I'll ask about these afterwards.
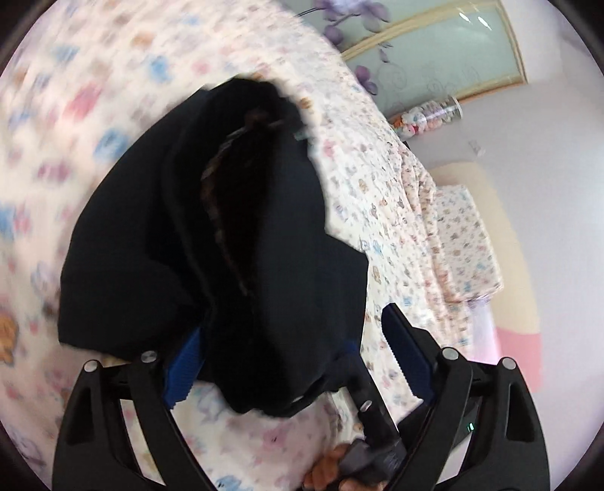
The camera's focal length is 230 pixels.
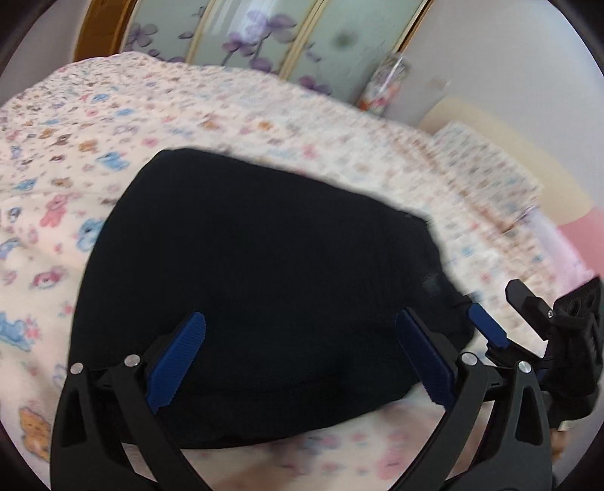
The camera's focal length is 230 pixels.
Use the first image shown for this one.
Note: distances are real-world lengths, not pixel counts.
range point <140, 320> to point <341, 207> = 347 mm.
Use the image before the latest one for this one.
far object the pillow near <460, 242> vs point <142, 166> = The pillow near <460, 242>.
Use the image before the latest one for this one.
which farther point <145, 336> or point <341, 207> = Point <341, 207>.
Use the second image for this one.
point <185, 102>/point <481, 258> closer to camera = Point <185, 102>.
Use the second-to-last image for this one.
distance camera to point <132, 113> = 139 mm.
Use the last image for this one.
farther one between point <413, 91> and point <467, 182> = Point <413, 91>.
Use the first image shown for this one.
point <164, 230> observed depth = 133 mm.
